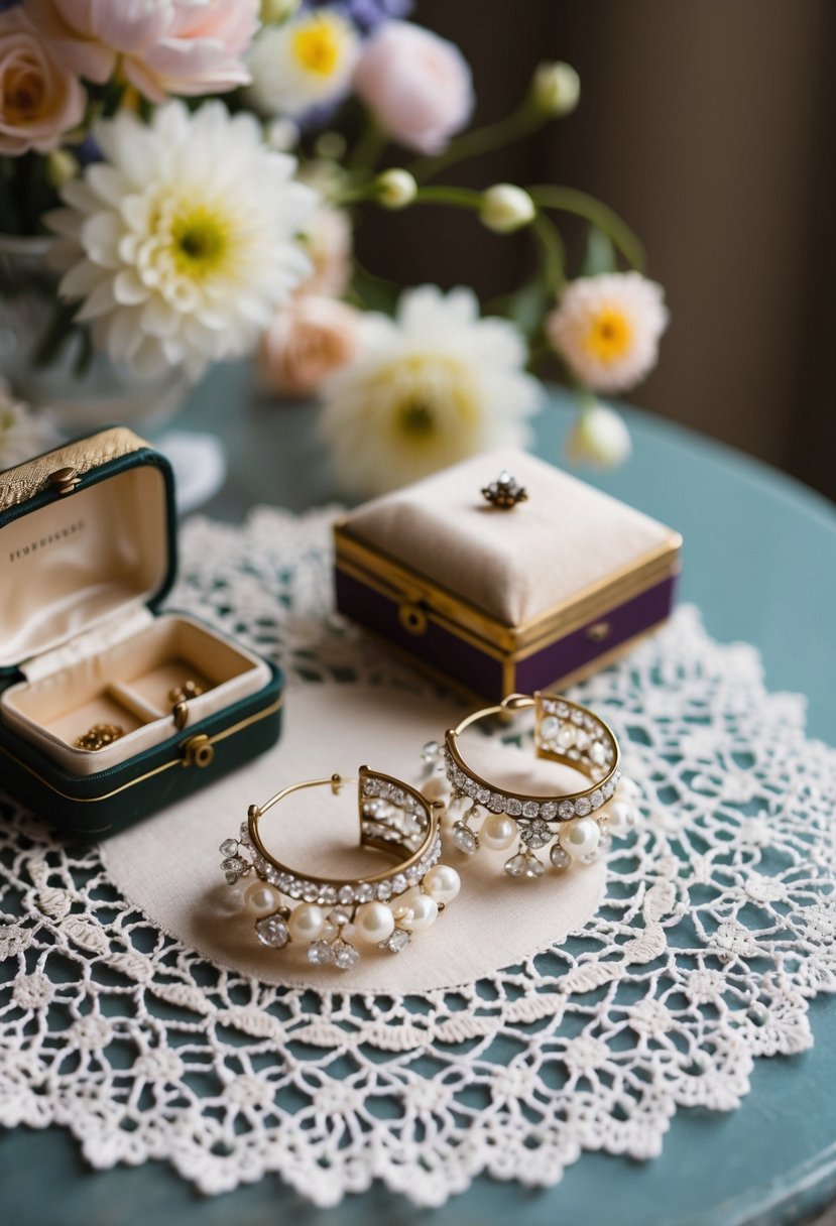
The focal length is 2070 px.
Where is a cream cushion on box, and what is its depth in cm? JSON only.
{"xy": [510, 538], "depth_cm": 55.6}
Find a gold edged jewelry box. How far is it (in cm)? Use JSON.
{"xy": [504, 574], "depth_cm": 54.5}
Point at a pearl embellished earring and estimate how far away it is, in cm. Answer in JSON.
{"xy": [348, 898], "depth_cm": 47.6}
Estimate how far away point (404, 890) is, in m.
0.482
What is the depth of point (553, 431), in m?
0.700
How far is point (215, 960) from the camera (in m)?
0.483
